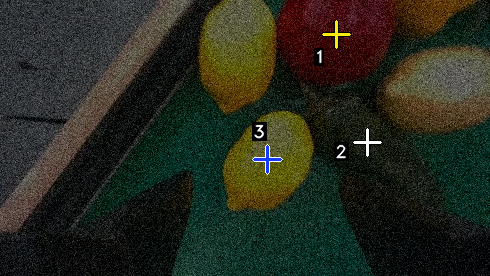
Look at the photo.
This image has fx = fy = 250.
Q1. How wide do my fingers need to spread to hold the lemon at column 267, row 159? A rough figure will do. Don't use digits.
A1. Fifty-two millimetres.

